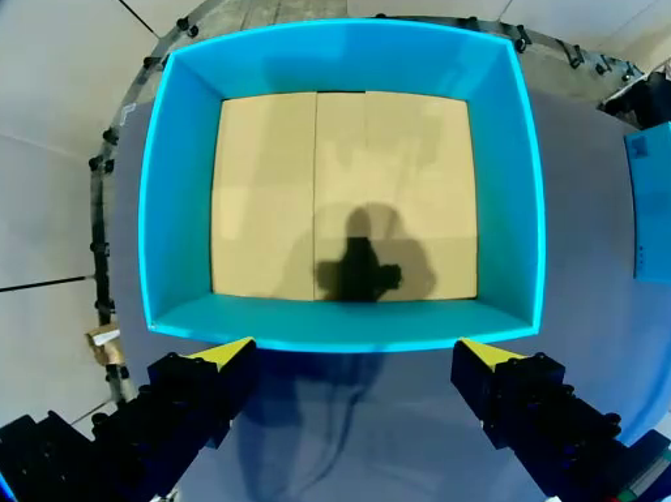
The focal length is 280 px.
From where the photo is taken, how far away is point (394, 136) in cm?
32.7

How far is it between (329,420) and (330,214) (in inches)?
11.80

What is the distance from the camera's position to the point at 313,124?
1.093 ft

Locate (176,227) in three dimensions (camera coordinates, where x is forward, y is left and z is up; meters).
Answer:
(0.274, 0.179, 0.024)

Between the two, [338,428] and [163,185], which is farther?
[338,428]

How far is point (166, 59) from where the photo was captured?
114.0 centimetres

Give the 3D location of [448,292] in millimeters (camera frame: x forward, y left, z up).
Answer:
(330, -143, -55)

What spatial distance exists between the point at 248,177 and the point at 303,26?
203mm

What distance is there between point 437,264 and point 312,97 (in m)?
0.28

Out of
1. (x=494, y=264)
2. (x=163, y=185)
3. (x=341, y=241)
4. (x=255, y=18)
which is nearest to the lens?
(x=163, y=185)

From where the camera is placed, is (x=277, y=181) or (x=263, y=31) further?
(x=277, y=181)

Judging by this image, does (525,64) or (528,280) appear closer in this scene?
(528,280)

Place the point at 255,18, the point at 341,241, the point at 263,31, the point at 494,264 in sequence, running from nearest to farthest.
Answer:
the point at 263,31 < the point at 494,264 < the point at 341,241 < the point at 255,18

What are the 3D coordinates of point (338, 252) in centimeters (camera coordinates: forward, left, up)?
(34.0, -0.4, -0.2)

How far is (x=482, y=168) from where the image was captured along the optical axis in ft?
0.98

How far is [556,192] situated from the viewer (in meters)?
0.32

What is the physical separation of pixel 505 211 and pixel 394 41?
0.21m

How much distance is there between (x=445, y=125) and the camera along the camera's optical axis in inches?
12.59

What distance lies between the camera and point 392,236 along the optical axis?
1.096ft

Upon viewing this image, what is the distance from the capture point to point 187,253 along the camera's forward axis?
29.6cm

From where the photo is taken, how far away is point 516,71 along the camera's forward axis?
0.18m

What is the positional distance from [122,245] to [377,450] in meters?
0.54

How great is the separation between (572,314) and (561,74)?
1.65 meters
